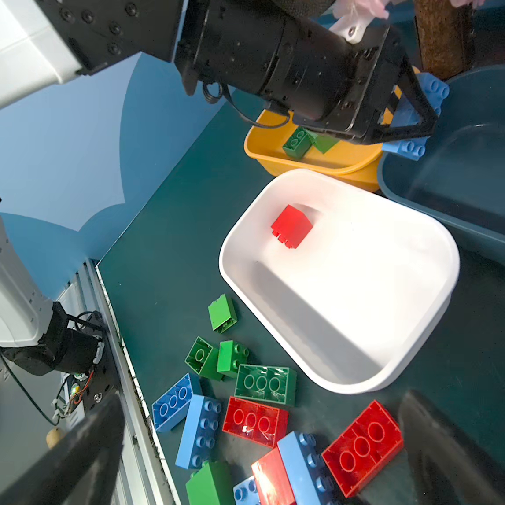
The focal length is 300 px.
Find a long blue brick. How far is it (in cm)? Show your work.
Position in the image: (204, 407)
Opposite edges: (183, 429), (214, 437)
Apparent size = sqrt((214 - 183)^2 + (437 - 429)^2) = 32 px
Real size ≈ 3.6 cm
Depth = focal length * real size / apparent size = 300 * 3.6 / 32 = 33.8 cm
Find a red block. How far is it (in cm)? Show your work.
Position in the image: (369, 444)
Opposite edges: (334, 478), (393, 419)
Apparent size = sqrt((393 - 334)^2 + (478 - 419)^2) = 83 px
Real size ≈ 6.4 cm
Depth = focal length * real size / apparent size = 300 * 6.4 / 83 = 23.1 cm
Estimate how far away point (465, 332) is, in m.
0.25
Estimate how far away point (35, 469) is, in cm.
6.4
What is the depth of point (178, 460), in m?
0.31
